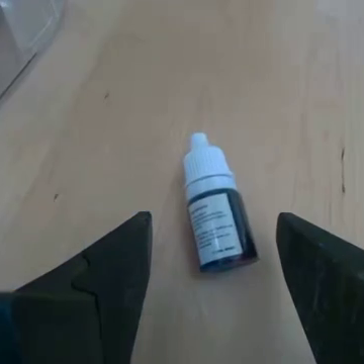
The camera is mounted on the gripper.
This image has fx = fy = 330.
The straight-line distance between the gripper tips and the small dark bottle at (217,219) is 1.2cm.
